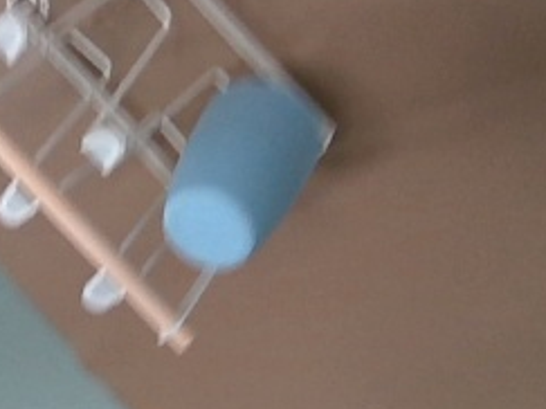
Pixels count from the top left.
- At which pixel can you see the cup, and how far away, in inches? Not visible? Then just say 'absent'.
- column 241, row 174, 18.6 inches
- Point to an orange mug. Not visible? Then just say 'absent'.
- absent
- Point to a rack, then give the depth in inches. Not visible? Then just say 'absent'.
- column 86, row 86, 24.7 inches
